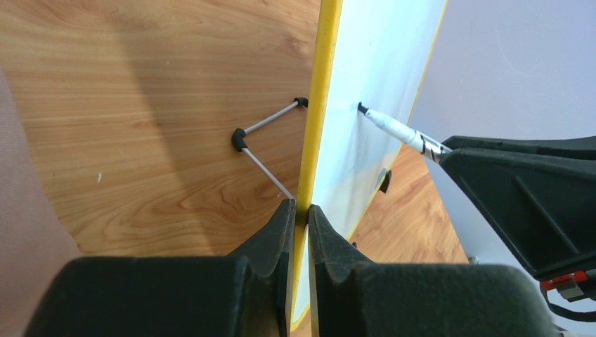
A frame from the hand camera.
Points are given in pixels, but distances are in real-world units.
[INFO] pixel x=237, y=161 to pixel x=164, y=272 straight line: 10.4 inches
[INFO] measured depth of pixel x=375, y=78: 6.8 inches
[INFO] nearest pick (pixel x=45, y=191, pixel x=237, y=161): pixel x=45, y=191
[INFO] pixel x=287, y=116 depth estimate: 14.8 inches
[INFO] depth of pixel x=575, y=119: 24.4 inches
[INFO] distance from camera to pixel x=294, y=197: 13.1 inches
